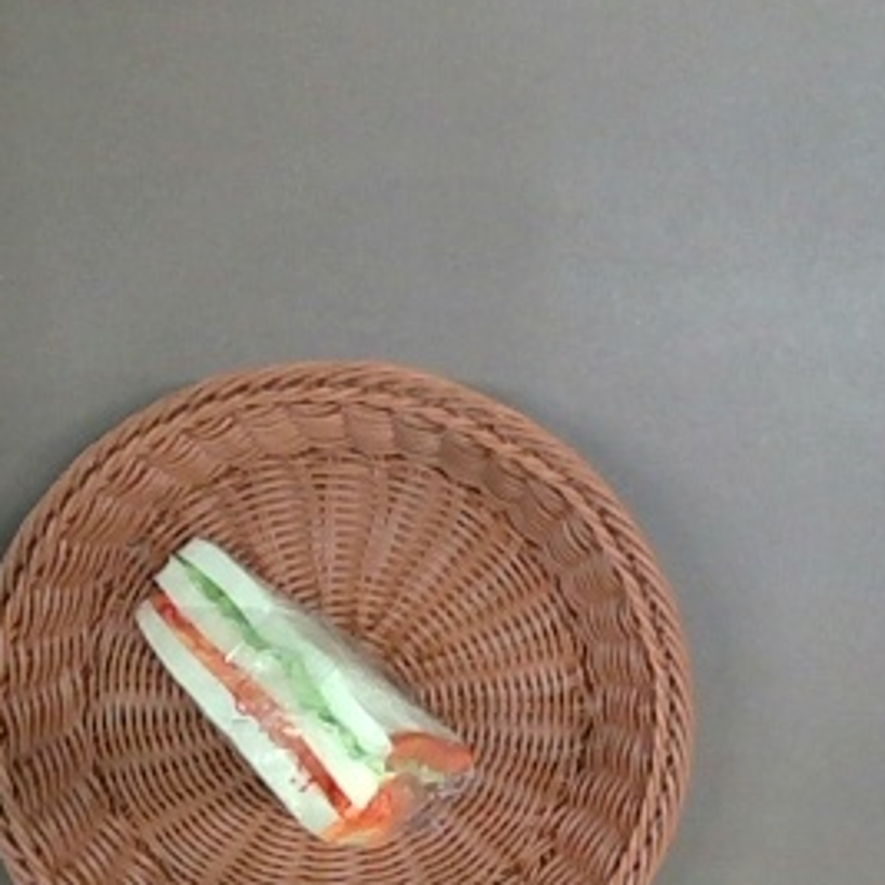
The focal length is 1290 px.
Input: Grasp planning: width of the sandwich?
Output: 58 millimeters.
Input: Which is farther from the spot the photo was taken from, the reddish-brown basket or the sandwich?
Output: The reddish-brown basket.
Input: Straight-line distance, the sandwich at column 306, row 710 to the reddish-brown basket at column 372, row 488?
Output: 117 millimeters.
